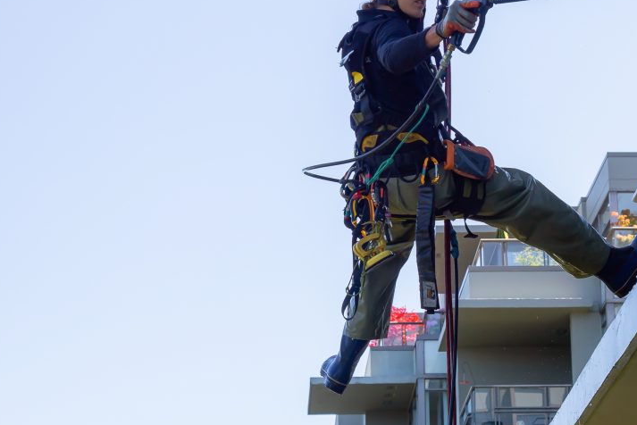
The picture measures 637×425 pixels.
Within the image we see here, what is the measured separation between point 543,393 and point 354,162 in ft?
76.1

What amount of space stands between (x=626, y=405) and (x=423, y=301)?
3.11 meters

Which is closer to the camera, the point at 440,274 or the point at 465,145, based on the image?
the point at 465,145

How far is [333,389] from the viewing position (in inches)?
415

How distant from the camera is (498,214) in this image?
367 inches

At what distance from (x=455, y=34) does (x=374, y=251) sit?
1.65m

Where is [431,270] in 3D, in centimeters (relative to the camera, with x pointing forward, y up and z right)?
(884, -29, 55)

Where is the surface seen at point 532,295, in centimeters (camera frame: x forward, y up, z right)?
(3171, -146, 374)

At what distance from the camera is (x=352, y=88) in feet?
29.9

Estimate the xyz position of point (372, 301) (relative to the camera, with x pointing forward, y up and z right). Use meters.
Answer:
(9.60, -0.47, 0.29)

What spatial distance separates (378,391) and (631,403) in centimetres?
2561

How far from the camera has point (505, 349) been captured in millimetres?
33532

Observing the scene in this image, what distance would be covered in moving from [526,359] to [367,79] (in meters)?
24.9

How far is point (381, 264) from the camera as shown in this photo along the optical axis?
31.1 ft

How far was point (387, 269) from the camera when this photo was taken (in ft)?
31.3

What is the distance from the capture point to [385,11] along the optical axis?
9092mm

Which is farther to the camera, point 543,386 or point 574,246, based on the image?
point 543,386

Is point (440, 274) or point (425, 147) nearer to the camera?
point (425, 147)

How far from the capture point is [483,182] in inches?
361

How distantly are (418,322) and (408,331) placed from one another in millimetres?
652

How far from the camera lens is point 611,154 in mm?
28893
